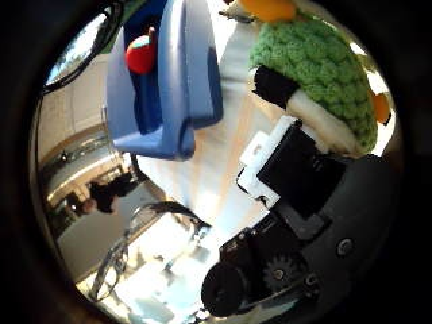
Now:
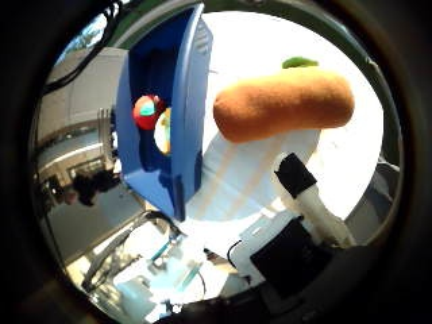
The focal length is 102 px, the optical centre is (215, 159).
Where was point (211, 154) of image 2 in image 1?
[231, 56]
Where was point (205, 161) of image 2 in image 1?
[224, 69]
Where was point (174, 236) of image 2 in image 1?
[197, 231]
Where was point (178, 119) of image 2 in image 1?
moved
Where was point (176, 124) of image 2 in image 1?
moved
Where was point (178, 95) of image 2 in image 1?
moved
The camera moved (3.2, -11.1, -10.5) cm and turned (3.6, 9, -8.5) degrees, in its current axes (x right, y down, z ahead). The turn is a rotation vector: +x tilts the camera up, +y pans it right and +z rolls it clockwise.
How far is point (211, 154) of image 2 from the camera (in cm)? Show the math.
In image 1: (231, 56)
Lens distortion: too large to triangulate
Depth by eye ≈ 20.9 cm
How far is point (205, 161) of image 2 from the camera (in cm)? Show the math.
In image 1: (224, 69)
Lens distortion: too large to triangulate
Depth by eye ≈ 21.8 cm
